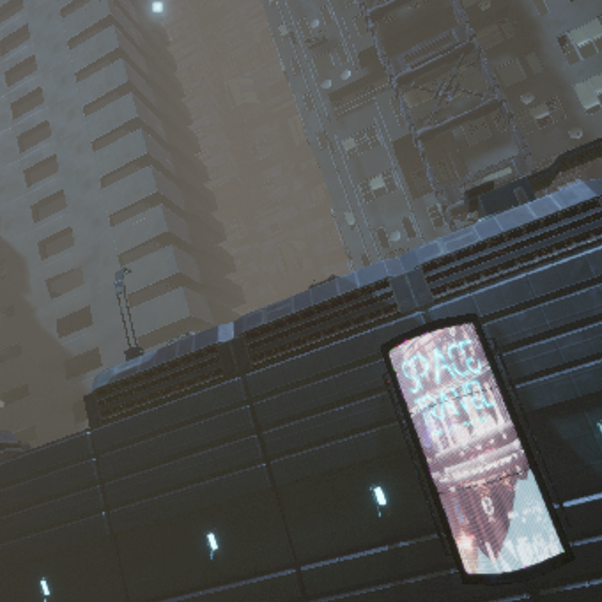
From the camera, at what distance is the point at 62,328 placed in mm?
37550

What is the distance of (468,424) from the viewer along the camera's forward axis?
53.2ft

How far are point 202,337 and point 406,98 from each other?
2009 cm

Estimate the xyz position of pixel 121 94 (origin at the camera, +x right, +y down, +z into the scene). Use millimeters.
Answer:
(-13165, -14788, 41121)

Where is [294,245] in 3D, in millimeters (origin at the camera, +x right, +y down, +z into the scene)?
(-1022, -6393, 68149)

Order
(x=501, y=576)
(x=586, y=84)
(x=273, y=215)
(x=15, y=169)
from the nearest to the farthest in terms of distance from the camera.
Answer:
(x=501, y=576), (x=586, y=84), (x=15, y=169), (x=273, y=215)

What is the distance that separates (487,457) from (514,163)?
1782 cm

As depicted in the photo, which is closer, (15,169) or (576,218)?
(576,218)

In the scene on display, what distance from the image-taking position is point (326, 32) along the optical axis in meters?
36.4

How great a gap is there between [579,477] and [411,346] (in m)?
5.44

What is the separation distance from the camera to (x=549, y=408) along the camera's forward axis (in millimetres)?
15427

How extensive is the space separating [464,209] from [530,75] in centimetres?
914

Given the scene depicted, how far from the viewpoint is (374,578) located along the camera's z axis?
15559 mm

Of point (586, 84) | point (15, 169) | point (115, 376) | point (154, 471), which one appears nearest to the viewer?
point (154, 471)

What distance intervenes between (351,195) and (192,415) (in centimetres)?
2247

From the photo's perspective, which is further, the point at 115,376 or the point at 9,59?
the point at 9,59

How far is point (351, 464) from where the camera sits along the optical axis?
53.9 ft

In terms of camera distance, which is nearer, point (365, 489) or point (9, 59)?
point (365, 489)

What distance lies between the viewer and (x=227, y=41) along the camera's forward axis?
8157 centimetres

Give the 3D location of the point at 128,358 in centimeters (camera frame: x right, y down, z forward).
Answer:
(-707, 239, 2237)

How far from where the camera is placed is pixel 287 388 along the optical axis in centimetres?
1764

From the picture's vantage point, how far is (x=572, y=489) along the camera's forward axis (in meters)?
15.0

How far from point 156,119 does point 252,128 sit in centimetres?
3275
